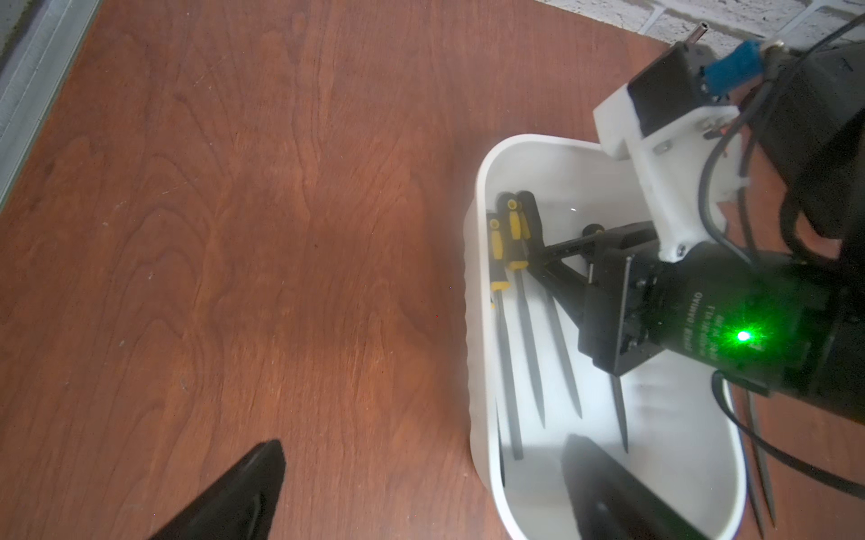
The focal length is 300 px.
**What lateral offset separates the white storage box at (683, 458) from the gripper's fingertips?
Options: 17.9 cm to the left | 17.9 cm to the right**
17.9 cm to the right

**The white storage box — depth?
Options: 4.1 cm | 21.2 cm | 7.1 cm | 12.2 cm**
21.2 cm

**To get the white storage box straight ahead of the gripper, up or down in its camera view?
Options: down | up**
down

